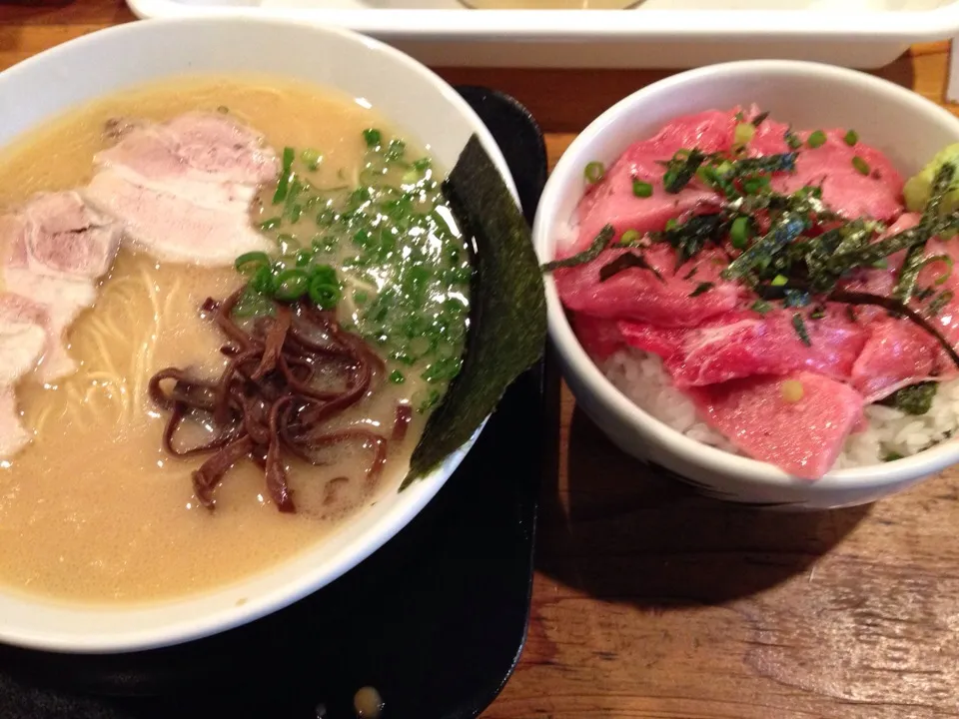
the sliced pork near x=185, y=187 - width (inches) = 2
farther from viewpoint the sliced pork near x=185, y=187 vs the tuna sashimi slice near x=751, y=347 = sliced pork
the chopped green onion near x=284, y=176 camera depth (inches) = 14
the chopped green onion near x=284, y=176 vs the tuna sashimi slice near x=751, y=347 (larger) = tuna sashimi slice
